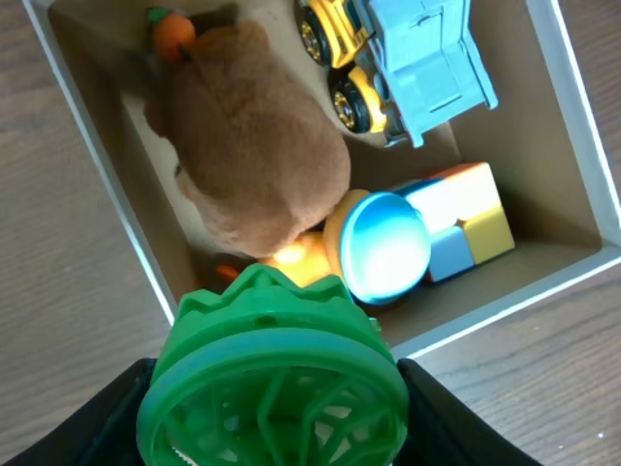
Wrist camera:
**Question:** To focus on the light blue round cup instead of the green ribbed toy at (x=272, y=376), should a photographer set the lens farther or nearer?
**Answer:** Farther

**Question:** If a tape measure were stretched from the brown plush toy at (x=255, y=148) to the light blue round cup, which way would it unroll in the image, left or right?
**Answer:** Right

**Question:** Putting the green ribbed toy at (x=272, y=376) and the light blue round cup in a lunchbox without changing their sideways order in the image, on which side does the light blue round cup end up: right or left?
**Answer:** Right

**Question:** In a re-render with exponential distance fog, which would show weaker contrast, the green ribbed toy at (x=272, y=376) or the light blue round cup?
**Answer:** The light blue round cup

